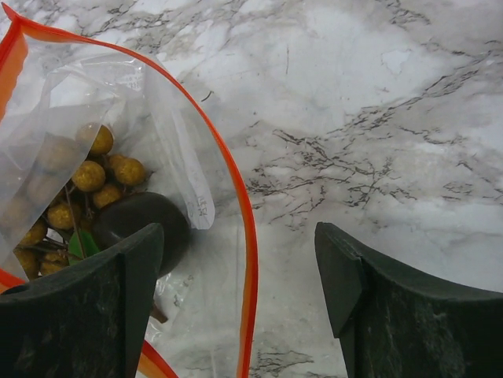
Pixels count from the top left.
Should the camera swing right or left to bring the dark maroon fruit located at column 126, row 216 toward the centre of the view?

Left.

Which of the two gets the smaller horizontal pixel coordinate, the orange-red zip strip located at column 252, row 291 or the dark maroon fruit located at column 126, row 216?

The dark maroon fruit.

